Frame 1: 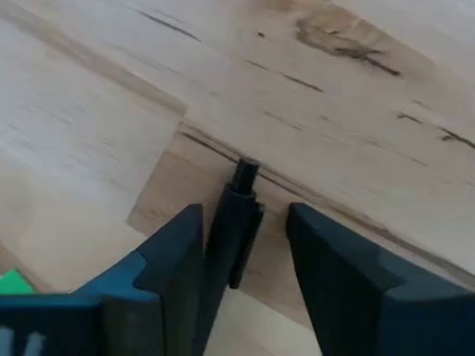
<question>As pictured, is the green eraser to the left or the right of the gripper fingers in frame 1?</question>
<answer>Left.</answer>
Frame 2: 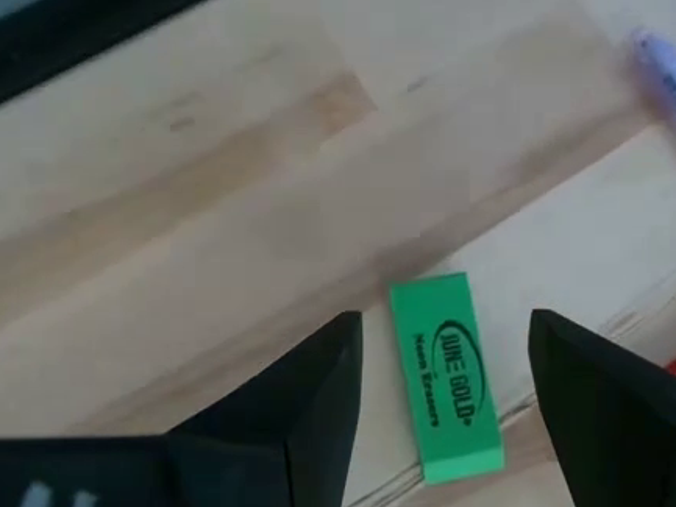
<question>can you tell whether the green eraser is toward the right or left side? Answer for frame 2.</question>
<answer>Right.</answer>
